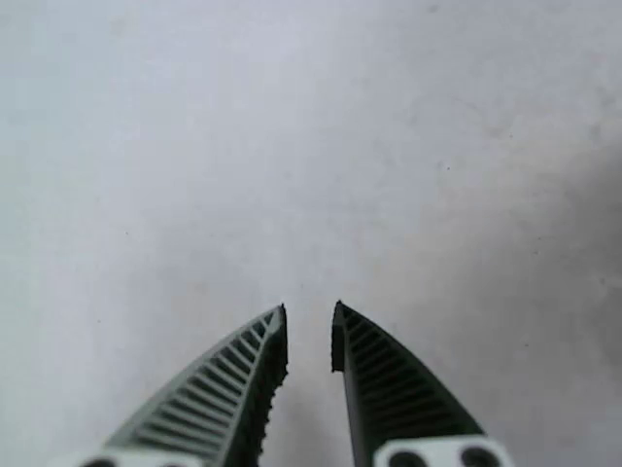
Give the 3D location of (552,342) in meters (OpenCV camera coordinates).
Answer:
(0.082, 0.037, 0.144)

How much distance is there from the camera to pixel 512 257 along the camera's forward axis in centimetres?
15.5

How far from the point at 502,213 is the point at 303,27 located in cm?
12.4

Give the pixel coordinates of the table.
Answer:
(292, 145)

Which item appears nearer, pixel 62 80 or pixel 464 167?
pixel 464 167

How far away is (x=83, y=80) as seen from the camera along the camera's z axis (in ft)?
0.81

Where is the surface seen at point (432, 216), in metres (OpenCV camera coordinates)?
(0.050, -0.004, 0.166)

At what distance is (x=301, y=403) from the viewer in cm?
16.7

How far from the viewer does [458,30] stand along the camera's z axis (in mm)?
183

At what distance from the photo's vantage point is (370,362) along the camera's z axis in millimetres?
99

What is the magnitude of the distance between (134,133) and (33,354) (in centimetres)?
11.7

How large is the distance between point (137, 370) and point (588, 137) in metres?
0.20

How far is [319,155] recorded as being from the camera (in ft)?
0.61

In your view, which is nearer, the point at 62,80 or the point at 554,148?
the point at 554,148

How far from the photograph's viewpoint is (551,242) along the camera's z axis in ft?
0.50

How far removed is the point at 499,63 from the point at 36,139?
0.24m

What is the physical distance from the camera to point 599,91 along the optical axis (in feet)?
0.53

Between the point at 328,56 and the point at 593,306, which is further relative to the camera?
the point at 328,56
